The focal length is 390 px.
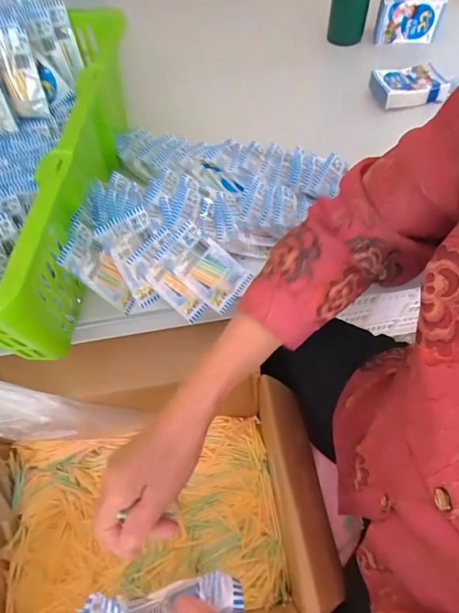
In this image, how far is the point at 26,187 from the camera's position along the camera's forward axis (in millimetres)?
459

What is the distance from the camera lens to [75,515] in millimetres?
596

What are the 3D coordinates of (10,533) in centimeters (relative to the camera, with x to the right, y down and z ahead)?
(-31.0, 32.1, 54.5)

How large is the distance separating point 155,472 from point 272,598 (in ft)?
1.22

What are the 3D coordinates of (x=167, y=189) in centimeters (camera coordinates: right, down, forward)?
(-7.8, -14.7, 48.4)

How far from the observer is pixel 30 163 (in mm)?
484

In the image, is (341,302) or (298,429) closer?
(341,302)

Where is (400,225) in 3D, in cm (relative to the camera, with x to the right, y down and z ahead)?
(13.1, -6.2, 29.6)

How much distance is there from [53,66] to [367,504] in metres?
0.66

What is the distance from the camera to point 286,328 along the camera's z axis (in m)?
0.34

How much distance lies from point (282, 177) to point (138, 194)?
7.55 inches

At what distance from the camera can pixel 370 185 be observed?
1.001 feet

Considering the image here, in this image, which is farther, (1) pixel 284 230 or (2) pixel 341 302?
(1) pixel 284 230

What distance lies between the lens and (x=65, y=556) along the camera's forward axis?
0.58 m

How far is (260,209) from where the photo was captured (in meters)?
0.48

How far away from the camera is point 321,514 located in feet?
1.47

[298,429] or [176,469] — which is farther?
[298,429]

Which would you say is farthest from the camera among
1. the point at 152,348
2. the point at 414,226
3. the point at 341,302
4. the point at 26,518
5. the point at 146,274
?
the point at 26,518

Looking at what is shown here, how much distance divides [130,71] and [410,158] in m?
0.95

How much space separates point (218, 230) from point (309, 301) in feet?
0.58

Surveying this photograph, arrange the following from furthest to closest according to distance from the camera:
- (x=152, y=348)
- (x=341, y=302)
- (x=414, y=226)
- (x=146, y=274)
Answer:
1. (x=152, y=348)
2. (x=146, y=274)
3. (x=341, y=302)
4. (x=414, y=226)

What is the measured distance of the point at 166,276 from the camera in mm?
448

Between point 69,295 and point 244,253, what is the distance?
21.1 centimetres
